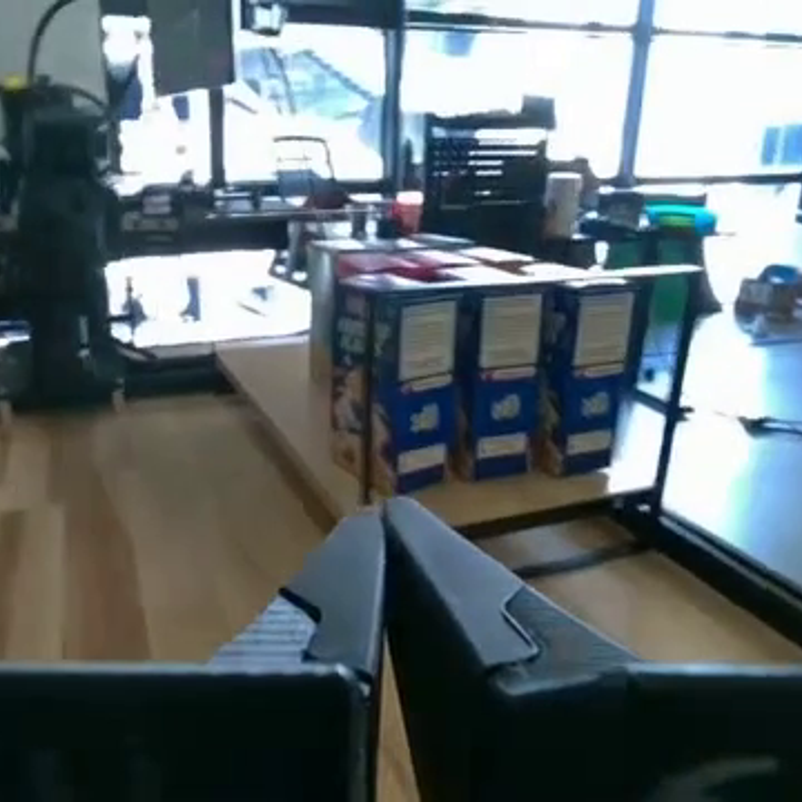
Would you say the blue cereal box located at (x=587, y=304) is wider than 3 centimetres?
yes
